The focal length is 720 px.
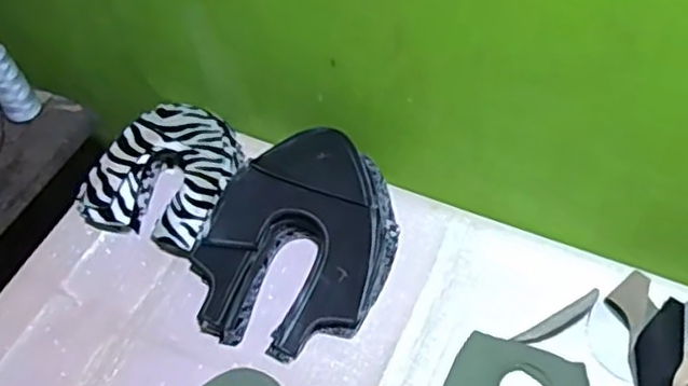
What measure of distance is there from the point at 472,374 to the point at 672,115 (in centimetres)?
30.5

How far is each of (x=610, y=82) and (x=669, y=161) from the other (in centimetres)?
10.0

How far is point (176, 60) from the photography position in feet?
3.00

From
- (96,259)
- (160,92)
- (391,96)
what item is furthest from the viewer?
(160,92)

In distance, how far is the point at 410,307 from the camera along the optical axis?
0.78 m

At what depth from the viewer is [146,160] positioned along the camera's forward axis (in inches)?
33.39

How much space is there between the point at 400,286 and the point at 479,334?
0.352 ft

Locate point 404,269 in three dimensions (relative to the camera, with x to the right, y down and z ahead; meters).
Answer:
(0.068, 0.085, 0.807)

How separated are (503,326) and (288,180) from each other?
281 mm

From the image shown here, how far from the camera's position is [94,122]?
101.1 centimetres

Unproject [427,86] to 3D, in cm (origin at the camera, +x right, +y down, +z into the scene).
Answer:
(8.4, -10.6, 72.2)

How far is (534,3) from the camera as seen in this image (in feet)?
1.94

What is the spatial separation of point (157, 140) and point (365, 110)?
0.25m

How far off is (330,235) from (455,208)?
17.1 centimetres

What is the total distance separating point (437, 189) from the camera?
2.749 feet

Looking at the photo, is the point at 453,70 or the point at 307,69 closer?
the point at 453,70

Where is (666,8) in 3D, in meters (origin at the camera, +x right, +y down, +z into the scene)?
(0.239, -0.137, 0.534)

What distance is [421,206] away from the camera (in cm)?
84.9

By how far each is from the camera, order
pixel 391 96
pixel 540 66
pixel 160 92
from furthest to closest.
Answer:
pixel 160 92 → pixel 391 96 → pixel 540 66

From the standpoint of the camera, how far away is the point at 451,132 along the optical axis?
2.506ft

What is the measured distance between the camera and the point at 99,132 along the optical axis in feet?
3.33

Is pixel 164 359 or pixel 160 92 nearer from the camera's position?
pixel 164 359

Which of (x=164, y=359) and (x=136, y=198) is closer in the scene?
(x=164, y=359)
